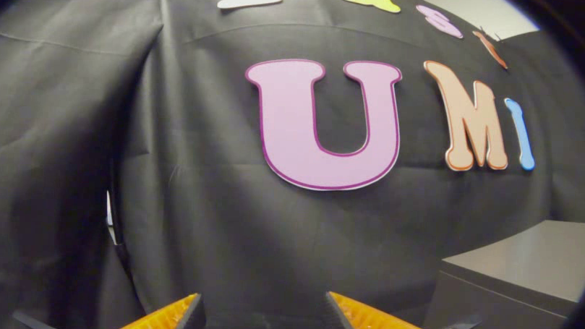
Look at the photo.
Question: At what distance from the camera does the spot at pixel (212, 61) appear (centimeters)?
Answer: 46.0cm.

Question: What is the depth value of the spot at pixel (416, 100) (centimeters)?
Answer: Around 44.7cm.

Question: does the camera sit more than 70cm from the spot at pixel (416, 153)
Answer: No

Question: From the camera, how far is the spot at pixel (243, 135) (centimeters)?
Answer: It's roughly 44.1cm from the lens.

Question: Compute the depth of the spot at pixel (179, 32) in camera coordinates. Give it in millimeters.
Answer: Around 455mm.

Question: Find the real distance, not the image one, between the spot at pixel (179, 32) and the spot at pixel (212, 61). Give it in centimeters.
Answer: Approximately 15.6cm.

